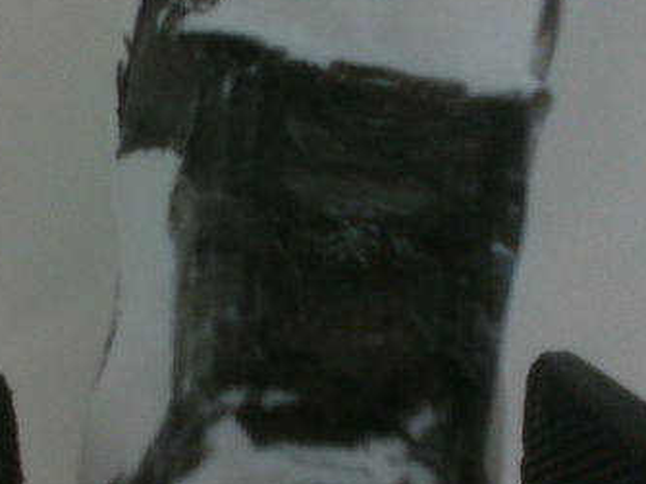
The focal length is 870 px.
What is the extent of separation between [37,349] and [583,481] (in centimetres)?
8.4

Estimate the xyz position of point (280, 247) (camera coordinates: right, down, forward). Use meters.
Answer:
(-0.004, 0.001, 0.083)

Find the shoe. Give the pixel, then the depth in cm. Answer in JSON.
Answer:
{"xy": [336, 230], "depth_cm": 8.4}

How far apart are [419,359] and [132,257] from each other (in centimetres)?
3.0

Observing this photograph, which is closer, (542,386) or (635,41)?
(542,386)

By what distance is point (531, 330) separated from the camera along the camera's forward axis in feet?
0.486

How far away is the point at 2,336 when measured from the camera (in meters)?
0.139

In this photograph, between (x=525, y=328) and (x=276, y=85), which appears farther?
(x=525, y=328)

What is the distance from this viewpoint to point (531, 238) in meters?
0.146

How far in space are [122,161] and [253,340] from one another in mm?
24

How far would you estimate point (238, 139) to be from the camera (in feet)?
0.274

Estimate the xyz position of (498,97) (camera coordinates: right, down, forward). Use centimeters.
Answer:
(2.0, -1.6, 10.0)

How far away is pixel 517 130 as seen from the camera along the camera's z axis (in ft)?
0.427

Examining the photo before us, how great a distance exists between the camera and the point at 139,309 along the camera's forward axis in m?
0.086

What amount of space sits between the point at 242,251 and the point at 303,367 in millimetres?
12

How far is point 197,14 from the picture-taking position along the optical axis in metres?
0.086

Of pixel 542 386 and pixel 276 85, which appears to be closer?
pixel 276 85

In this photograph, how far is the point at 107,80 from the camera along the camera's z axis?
0.135m
